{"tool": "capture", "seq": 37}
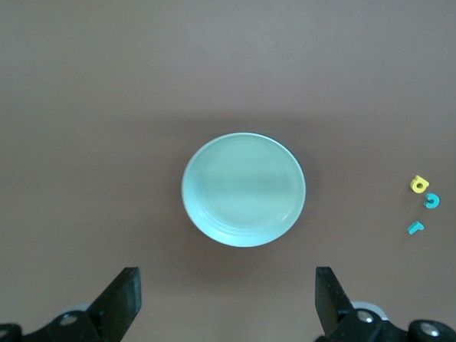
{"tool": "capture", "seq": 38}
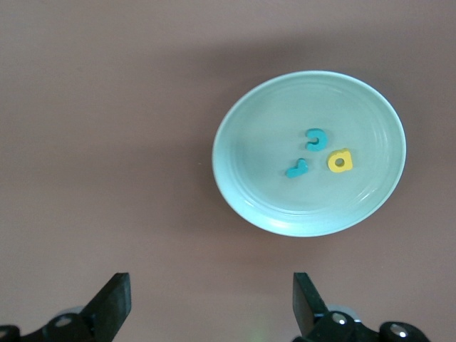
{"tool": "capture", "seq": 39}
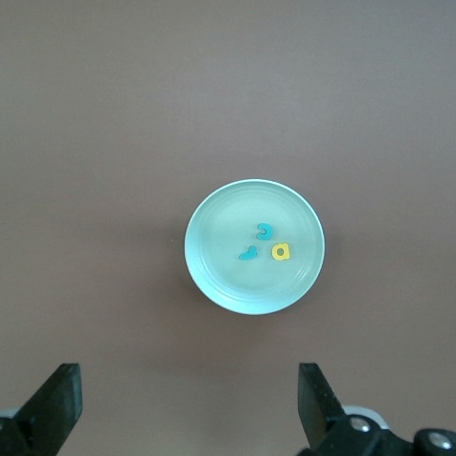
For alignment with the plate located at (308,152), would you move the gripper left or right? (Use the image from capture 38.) right
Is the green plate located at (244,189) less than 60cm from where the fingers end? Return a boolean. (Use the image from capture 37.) true
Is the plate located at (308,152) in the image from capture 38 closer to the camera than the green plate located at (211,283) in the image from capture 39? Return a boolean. true
